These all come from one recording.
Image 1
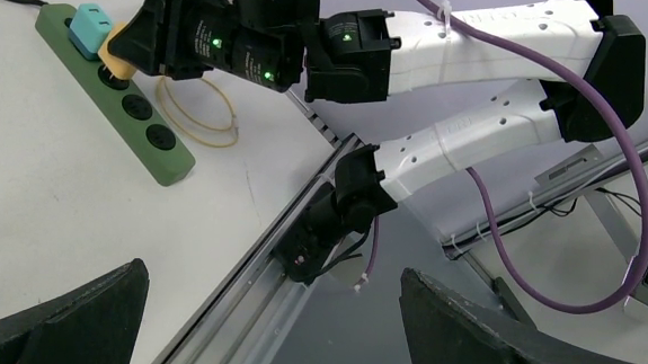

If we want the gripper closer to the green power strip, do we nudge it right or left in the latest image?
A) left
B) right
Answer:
A
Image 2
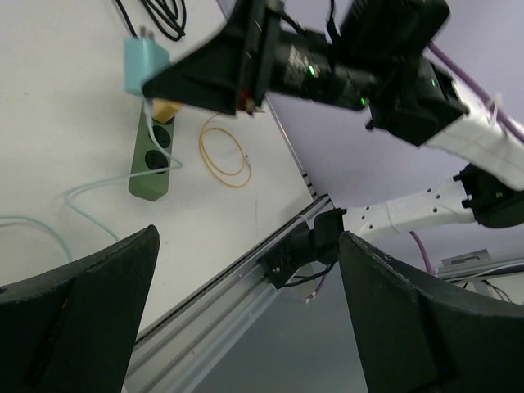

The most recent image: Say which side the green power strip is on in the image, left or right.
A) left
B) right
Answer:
A
